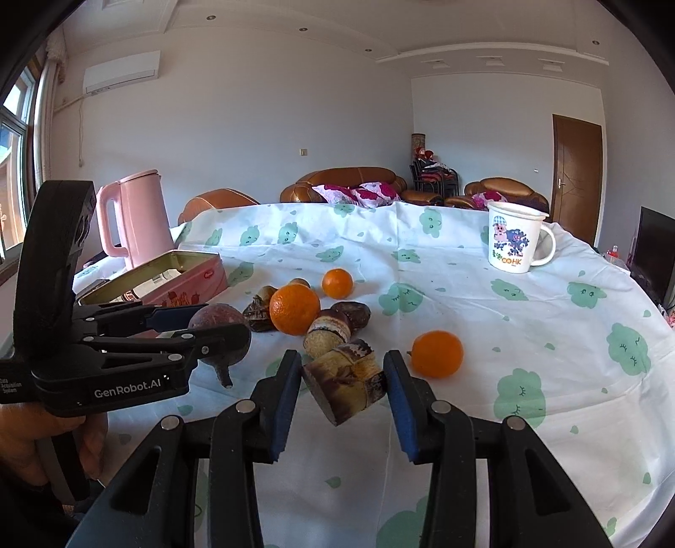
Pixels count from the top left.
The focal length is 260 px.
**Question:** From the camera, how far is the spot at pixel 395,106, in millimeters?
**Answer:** 3592 mm

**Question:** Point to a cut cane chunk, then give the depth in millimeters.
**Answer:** 344,386, 101 mm

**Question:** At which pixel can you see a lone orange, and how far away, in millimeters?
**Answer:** 437,353, 171 mm

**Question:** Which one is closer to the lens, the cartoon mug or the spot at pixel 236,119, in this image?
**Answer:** the cartoon mug

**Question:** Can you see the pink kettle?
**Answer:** yes

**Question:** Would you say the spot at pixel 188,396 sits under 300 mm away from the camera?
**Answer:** yes

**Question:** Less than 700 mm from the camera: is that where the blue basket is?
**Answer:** not found

